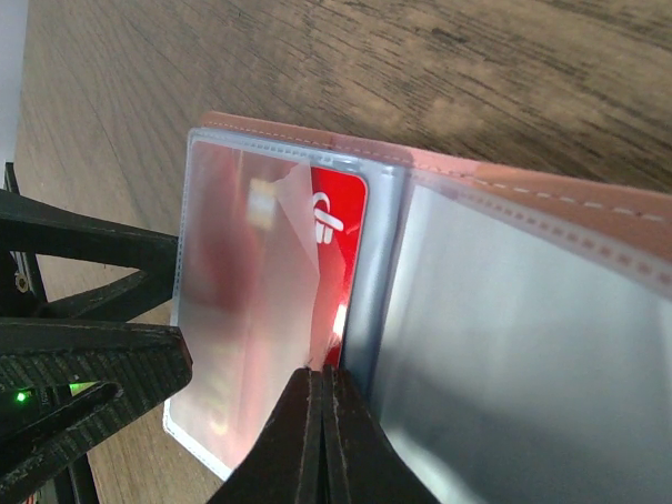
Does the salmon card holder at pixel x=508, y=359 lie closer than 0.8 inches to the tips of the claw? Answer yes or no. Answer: No.
